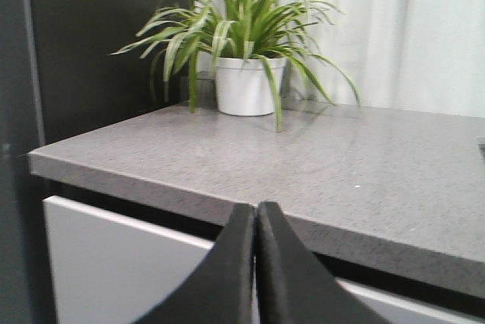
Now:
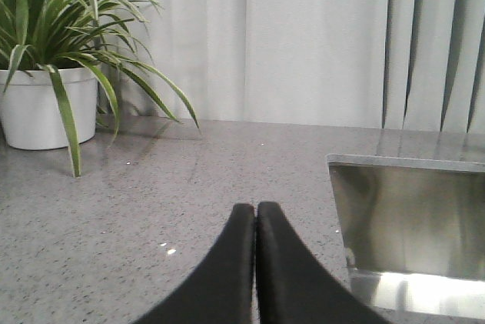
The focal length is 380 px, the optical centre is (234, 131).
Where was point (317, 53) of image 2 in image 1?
[472, 52]
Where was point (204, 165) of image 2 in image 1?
[367, 135]
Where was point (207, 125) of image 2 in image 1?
[361, 110]
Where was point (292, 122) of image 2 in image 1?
[441, 112]
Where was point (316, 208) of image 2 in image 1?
[466, 169]
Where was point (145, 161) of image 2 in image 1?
[320, 128]
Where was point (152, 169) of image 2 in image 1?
[327, 134]
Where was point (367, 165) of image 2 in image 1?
out of view
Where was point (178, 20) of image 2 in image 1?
[344, 22]
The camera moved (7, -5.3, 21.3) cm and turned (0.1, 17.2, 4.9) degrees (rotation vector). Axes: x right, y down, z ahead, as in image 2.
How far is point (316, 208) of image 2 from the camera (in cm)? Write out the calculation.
Match in image 1: (466, 169)
Lens distortion: small
Without the rotation = (466, 169) rotated by (-0.1, -17.2, -4.9) degrees = (332, 152)
Parallax in y = 152 - 208 = -56 px
Pixels from centre = 152 - 131 = 21 px
Depth = (focal length × move down - pixels from centre × move ahead) / parallax = (380 × (-5.3) - 21 × 21.3) / (-56) = (-2014 - 447.3) / (-56) = -2461.3 / (-56) = 44.0 cm
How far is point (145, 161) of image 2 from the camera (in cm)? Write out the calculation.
Match in image 1: (320, 128)
Lens distortion: small
Without the rotation = (320, 128) rotated by (-0.1, -17.2, -4.9) degrees = (204, 126)
Parallax in x = 204 - 145 = 59 px
Pixels from centre = 204 - 234 = -30 px
Depth = (focal length × move right - pixels from centre × move ahead) / parallax = (380 × 7 - (-30) × 21.3) / 59 = (2660 - (-639)) / 59 = 3299 / 59 = 55.9 cm
